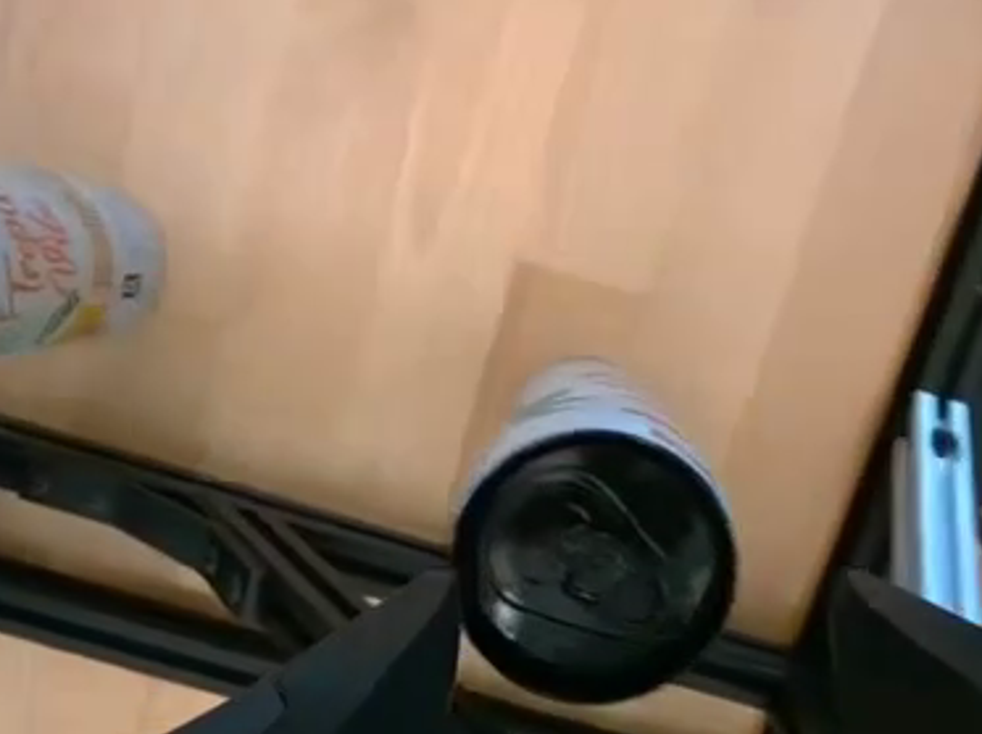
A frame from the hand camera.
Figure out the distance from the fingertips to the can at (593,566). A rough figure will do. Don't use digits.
Five centimetres.
